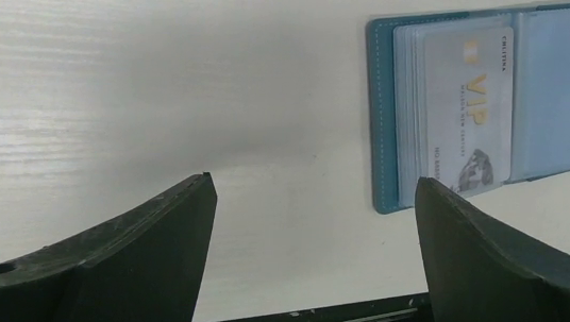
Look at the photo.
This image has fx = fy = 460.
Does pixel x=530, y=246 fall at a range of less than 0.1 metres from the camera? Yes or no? Yes.
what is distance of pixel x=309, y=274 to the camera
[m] 0.26 metres.
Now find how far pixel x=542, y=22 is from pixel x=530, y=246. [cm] 19 centimetres.
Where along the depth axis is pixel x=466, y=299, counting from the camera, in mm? 91 millimetres.
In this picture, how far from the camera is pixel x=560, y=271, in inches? 3 inches.
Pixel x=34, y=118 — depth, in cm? 20 centimetres.
